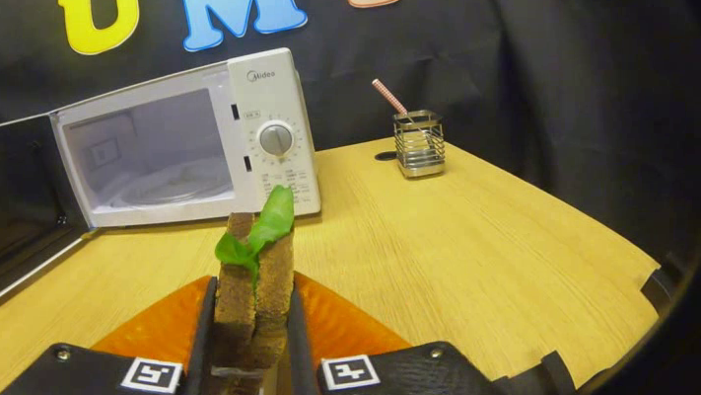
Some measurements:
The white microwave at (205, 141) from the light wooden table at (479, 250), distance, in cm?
approx. 42.3 centimeters

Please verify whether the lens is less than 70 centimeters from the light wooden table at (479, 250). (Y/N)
Y

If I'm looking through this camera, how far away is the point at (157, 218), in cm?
approx. 44.7 centimeters

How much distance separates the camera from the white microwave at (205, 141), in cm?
approx. 46.1 centimeters

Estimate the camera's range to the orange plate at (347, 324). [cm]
approx. 10.7 centimeters

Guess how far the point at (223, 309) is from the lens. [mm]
approx. 111 millimeters

